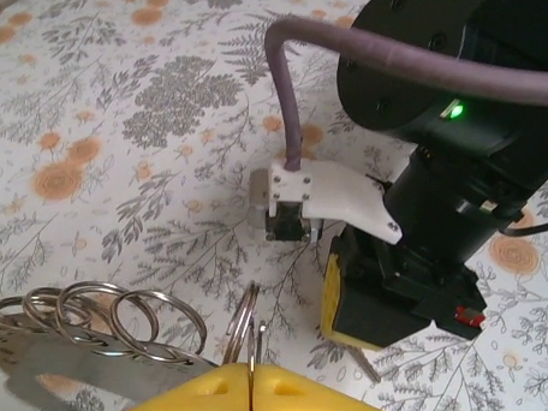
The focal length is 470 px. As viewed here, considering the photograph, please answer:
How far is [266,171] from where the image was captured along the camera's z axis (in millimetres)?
253

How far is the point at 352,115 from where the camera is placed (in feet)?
0.620

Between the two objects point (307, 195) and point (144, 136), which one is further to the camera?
point (144, 136)

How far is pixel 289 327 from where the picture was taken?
344 mm

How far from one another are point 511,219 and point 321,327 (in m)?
0.137

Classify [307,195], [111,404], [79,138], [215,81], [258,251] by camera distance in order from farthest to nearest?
[215,81]
[79,138]
[258,251]
[111,404]
[307,195]

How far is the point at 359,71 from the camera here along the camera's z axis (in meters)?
0.190

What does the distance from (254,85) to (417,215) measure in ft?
1.074

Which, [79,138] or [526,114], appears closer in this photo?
[526,114]

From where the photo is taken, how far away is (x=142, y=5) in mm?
609

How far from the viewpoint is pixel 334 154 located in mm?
459

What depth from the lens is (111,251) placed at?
373 millimetres

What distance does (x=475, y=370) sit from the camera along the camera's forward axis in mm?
334

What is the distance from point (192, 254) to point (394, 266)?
0.193m

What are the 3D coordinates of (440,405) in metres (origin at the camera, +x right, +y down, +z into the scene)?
(0.111, 0.134, 0.317)

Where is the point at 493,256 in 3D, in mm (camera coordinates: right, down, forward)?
(180, 42, 396)

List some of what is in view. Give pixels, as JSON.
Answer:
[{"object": "keys", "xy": [107, 370]}, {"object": "keyring", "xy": [246, 334]}]

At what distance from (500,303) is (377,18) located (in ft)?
0.893
